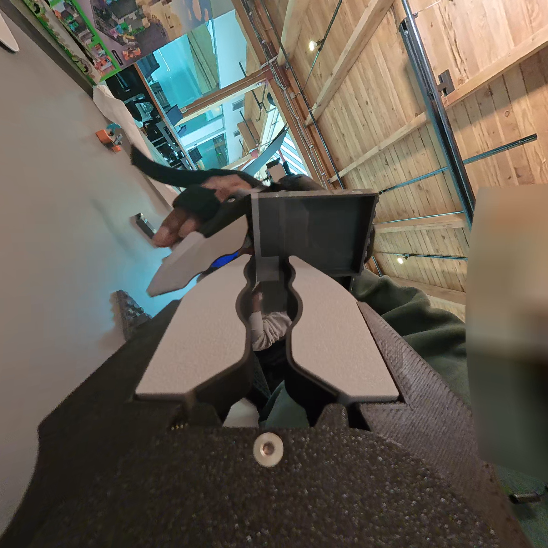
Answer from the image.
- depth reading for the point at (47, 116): 0.8 feet
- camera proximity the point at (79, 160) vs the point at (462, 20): the point at (79, 160)
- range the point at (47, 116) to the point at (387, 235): 17.2 feet
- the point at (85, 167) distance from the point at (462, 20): 11.1 feet
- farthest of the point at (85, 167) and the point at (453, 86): the point at (453, 86)
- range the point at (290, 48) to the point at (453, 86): 11.6 feet
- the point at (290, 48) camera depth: 15.2 feet
